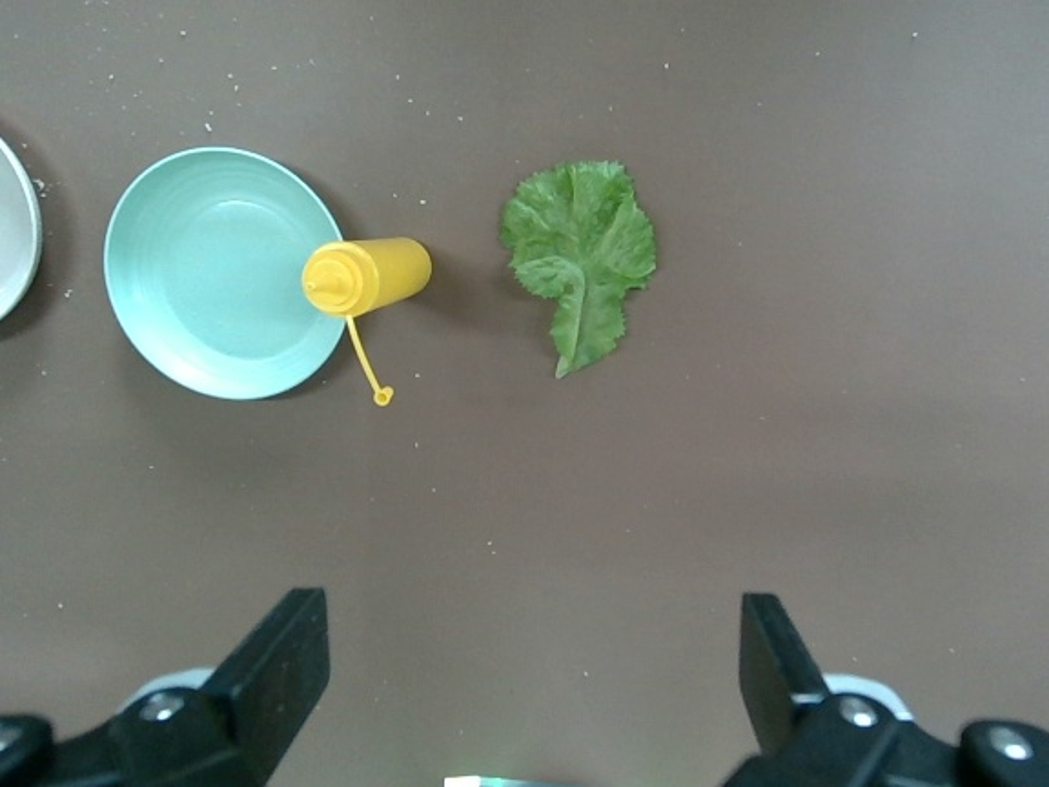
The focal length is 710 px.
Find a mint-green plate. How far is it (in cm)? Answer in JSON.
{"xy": [210, 268], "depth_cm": 57.1}
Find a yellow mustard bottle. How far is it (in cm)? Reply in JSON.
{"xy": [365, 274], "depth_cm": 42.5}
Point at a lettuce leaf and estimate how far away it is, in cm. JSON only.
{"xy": [581, 257], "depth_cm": 55.3}
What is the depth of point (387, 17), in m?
0.532
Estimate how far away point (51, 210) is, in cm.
57.2
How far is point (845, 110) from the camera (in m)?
0.532
